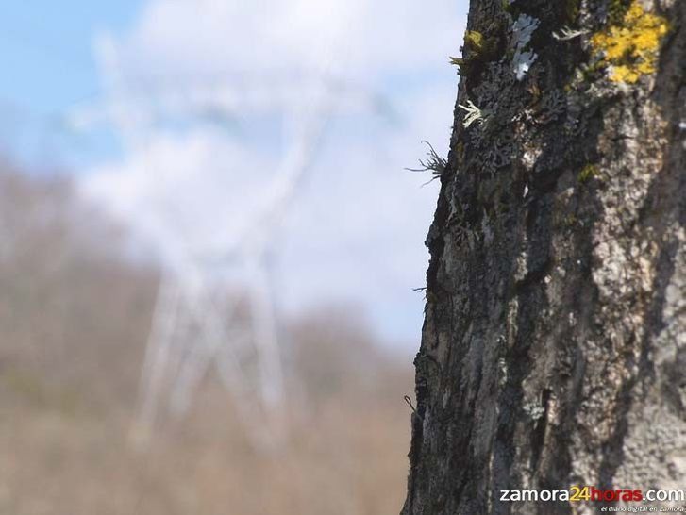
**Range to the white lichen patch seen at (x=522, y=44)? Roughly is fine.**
0.89 m

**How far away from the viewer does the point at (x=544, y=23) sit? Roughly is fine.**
0.88 m

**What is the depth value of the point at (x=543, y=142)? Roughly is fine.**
0.87 m

